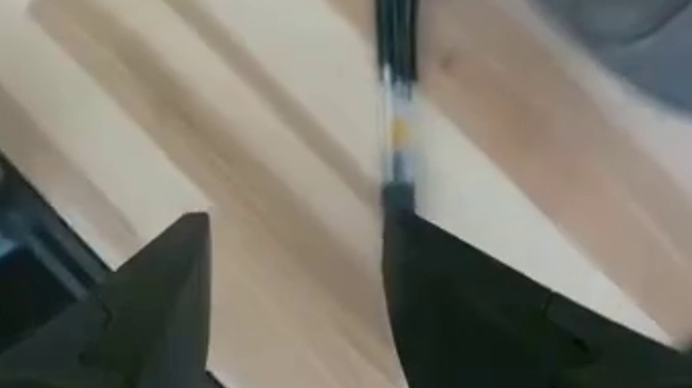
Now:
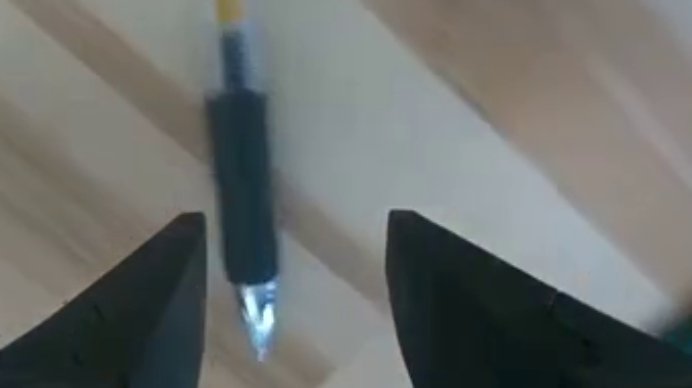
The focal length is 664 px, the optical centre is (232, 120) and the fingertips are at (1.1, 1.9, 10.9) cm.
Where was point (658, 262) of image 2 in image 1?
[660, 311]
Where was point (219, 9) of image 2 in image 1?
[393, 140]
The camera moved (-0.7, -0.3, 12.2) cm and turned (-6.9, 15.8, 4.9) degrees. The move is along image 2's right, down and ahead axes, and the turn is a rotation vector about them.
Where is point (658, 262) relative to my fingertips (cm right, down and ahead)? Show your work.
In image 1: (660, 311)
Lens distortion: small
Corrected for the turn = (660, 311) rotated by (6.9, -15.8, -4.9) degrees = (438, 184)
Disparity in x = 438 - 658 = -220 px
Pixels from centre = 438 - 232 = 206 px
Depth = (focal length * move right - pixels from centre * move ahead) / disparity = (664 * (-0.7) - 206 * 12.2) / (-220) = (-464.8 - 2513.2) / (-220) = -2978 / (-220) = 13.5 cm
Right of the camera = (x - centre x) * depth / focal length = (658 - 232) * 13.5 / 664 = 8.7 cm
Down from the camera = (y - centre y) * depth / focal length = (262 - 120) * 13.5 / 664 = 2.9 cm
Offset = (right, down, depth) - fingertips = (8.7, 2.9, 13.5) - (1.1, 1.9, 10.9) = (7.6, 1.0, 2.6) cm
Between the fingers? no
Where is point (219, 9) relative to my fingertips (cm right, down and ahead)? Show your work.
In image 1: (393, 140)
Lens distortion: too large to triangulate
Estimated depth ~ 12.3 cm
Right of the camera = (x - centre x) * depth / focal length = (219 - 232) * 12.3 / 664 = -0.2 cm
Down from the camera = (y - centre y) * depth / focal length = (9 - 120) * 12.3 / 664 = -2.1 cm
Offset = (right, down, depth) - fingertips = (-0.2, -2.1, 12.3) - (1.1, 1.9, 10.9) = (-1.3, -4.0, 1.4) cm
Between the fingers? no
